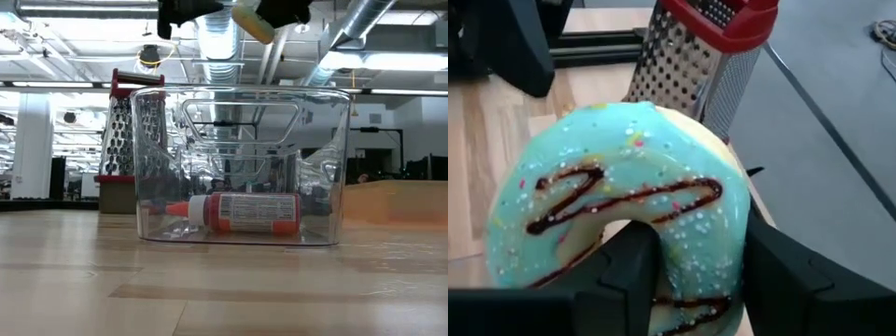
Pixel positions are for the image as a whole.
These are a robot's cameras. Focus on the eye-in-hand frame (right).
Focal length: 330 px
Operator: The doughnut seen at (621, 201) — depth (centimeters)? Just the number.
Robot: 8.7
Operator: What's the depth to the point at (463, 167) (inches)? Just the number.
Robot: 17.4
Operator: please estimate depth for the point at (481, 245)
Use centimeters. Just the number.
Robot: 39.2
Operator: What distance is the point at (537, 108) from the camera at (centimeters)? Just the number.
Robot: 52.8
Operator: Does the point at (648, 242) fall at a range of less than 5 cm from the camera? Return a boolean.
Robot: false
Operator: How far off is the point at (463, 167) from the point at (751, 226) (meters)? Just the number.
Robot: 0.467
